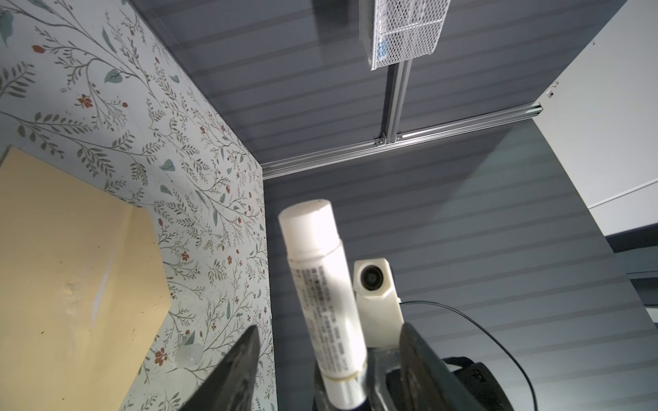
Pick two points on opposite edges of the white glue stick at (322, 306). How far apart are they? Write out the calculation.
True span ≈ 2.2 cm
Opposite edges: (303, 311), (354, 298)
Span in the image = √((354 - 303)² + (311 - 298)²) = 53 px
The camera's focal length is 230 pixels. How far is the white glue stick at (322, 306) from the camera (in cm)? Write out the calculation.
Distance = focal length · true span / span in the image = 230 · 2.2 / 53 = 9.5 cm
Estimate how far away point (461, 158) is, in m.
0.747
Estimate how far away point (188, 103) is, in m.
0.440
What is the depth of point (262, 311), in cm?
59.1
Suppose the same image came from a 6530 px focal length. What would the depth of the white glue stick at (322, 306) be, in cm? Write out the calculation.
Distance = focal length · true span / span in the image = 6530 · 2.2 / 53 = 271.1 cm
